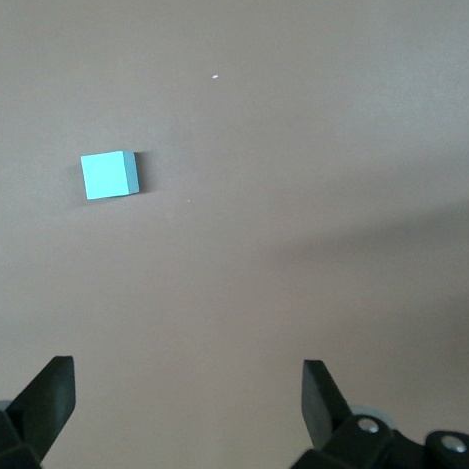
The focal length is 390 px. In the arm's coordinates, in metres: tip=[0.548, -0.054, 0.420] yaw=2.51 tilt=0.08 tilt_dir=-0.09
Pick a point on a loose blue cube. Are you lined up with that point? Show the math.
Loose blue cube: pixel (109, 174)
Going straight down, the gripper lands at: (226, 238)
Gap right in the picture ≈ -0.153 m
Gap up in the picture ≈ 0.097 m
Picture right, in the arm's axes = (cos(yaw), sin(yaw)) = (cos(2.51), sin(2.51)) = (-0.807, 0.590)
Picture up, in the arm's axes = (-sin(yaw), cos(yaw)) = (-0.590, -0.807)
Move = gap right · picture right + gap up · picture up = -0.153 · (-0.807, 0.590) + 0.097 · (-0.590, -0.807) = (0.066, -0.169) m
Target = tip + move = (0.548, -0.054) + (0.066, -0.169) = (0.614, -0.223) m
Distance to move = √(0.066² + (-0.169)²) = 0.181 m
Lined up (within 0.02 m)? 0.181 ≥ 0.02, so no
